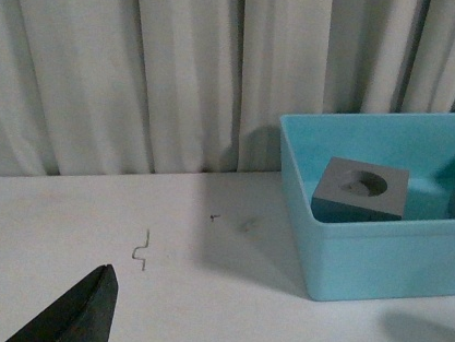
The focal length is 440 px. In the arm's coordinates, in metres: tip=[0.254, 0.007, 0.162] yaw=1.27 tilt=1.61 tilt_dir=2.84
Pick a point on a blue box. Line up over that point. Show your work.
Blue box: at (420, 259)
Spot straight below the gripper: below the picture
Gap right in the picture ≈ 0.160 m
Gap up in the picture ≈ 0.238 m
Picture right, in the arm's axes = (cos(yaw), sin(yaw)) = (cos(1.27), sin(1.27)) = (0.296, 0.955)
Picture up, in the arm's axes = (-sin(yaw), cos(yaw)) = (-0.955, 0.296)
Move = gap right · picture right + gap up · picture up = 0.160 · (0.296, 0.955) + 0.238 · (-0.955, 0.296) = (-0.180, 0.223) m
New position = tip + move = (0.254, 0.007) + (-0.180, 0.223) = (0.074, 0.230) m
Distance to move = √((-0.180)² + 0.223²) = 0.287 m
Lined up already (within 0.02 m)? 0.287 ≥ 0.02, so no
